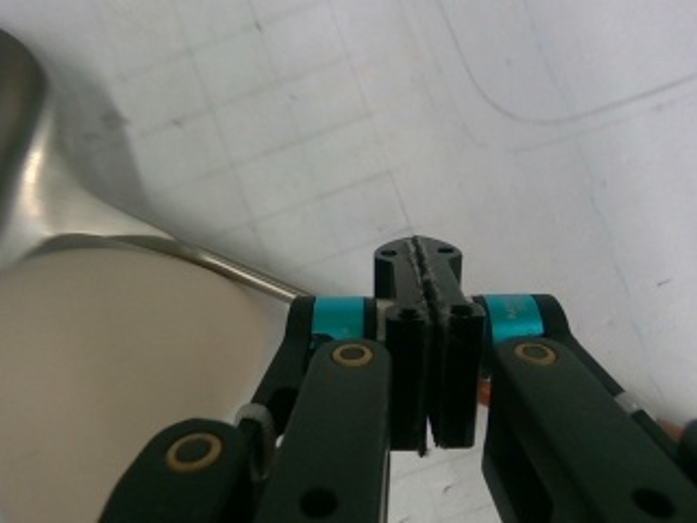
Operator: Tell me how far into the scene point (371, 310) sits, measured from the camera.
Robot: 7 centimeters
Operator: Estimate the camera's range to point (358, 22).
Robot: 15 centimeters
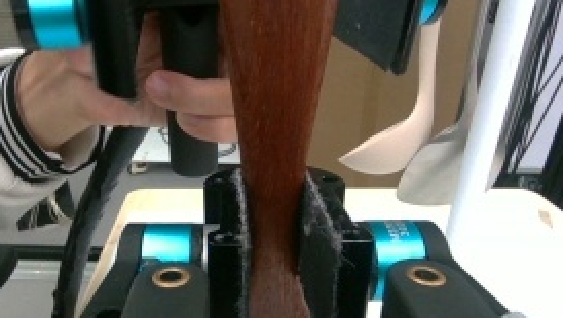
Operator: Tell me how far into the scene point (48, 314) sits, measured from the camera.
Robot: 121 centimeters
Operator: Estimate the camera's range to point (418, 136).
Robot: 35 centimeters
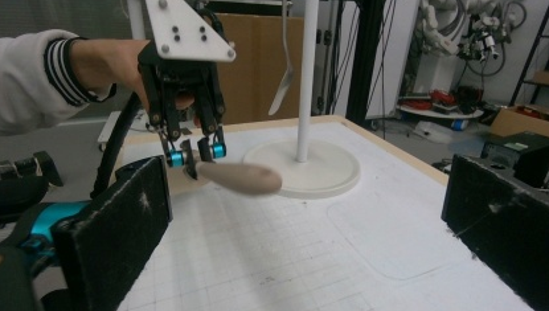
Operator: Tell me how far into the scene point (381, 234) sits, measured from the camera.
Robot: 37 centimeters
Operator: Estimate the camera's range to point (527, 60).
Robot: 237 centimeters
